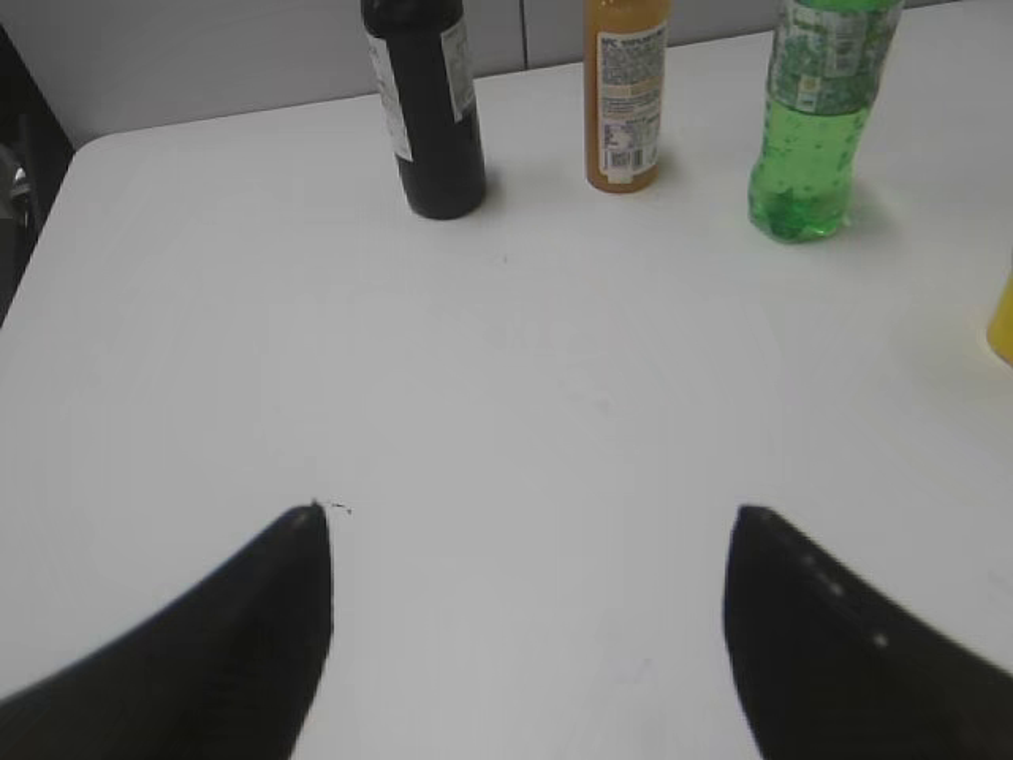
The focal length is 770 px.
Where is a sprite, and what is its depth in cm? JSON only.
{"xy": [815, 117], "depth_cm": 40.6}
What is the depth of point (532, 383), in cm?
45.2
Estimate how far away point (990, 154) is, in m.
0.542
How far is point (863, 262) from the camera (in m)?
0.485
